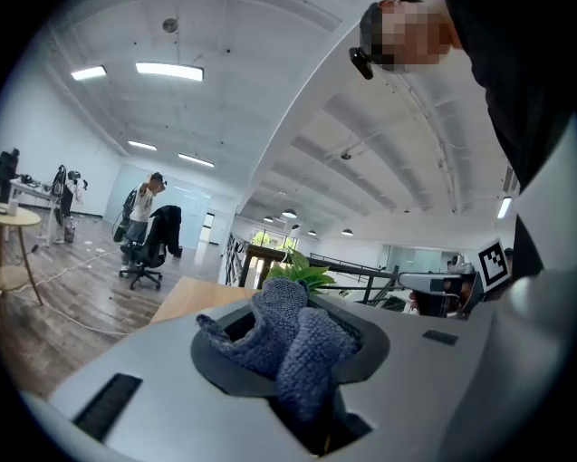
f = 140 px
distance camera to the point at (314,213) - 6.88 m
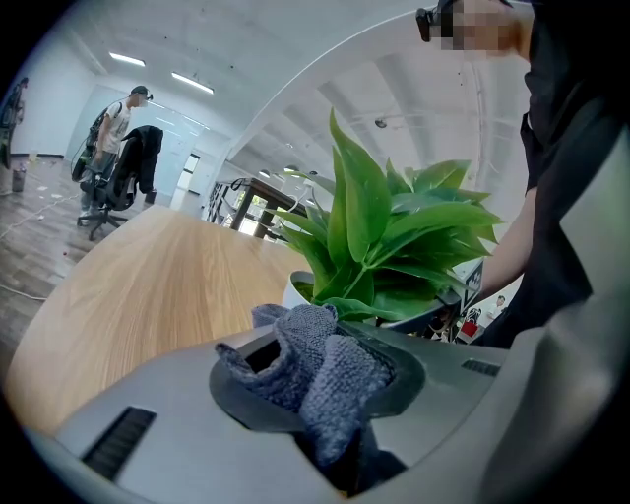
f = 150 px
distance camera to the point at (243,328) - 0.18 m
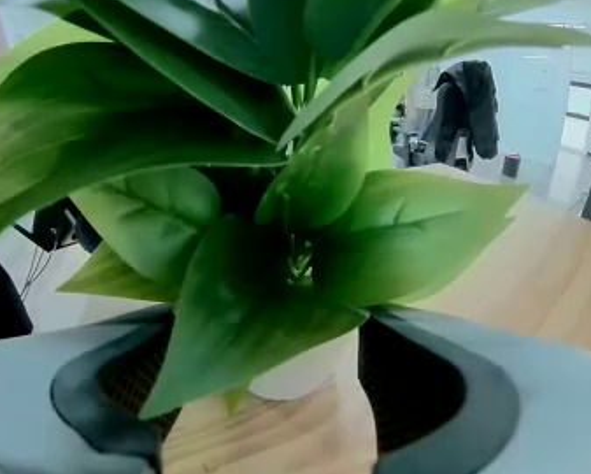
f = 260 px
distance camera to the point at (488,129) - 1.53 m
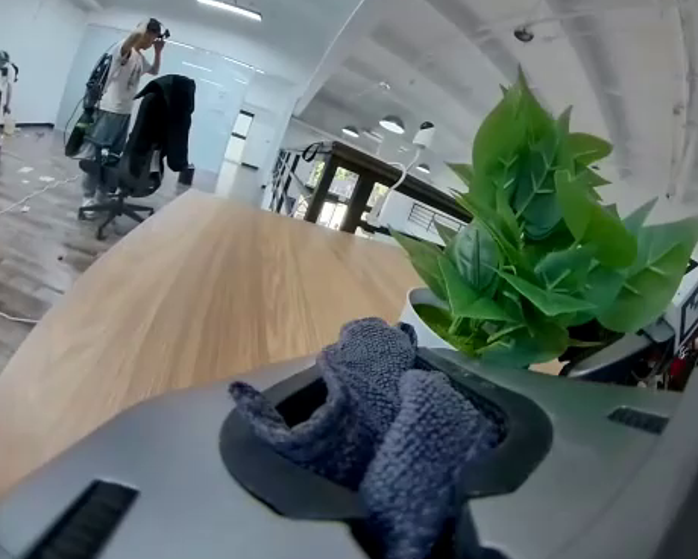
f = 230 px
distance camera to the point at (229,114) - 3.66 m
